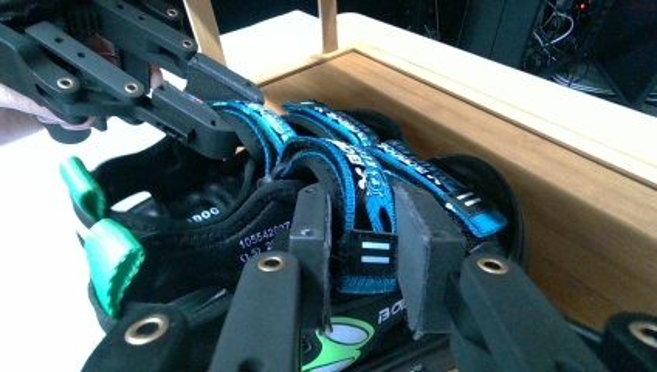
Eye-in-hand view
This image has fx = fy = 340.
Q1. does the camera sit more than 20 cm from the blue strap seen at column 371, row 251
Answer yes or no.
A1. no

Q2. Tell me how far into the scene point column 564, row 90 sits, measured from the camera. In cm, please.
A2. 31 cm

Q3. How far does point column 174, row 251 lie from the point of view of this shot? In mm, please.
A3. 111 mm

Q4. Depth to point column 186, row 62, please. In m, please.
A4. 0.17 m

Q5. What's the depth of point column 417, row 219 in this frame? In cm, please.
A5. 8 cm

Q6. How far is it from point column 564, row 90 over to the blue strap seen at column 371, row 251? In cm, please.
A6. 32 cm

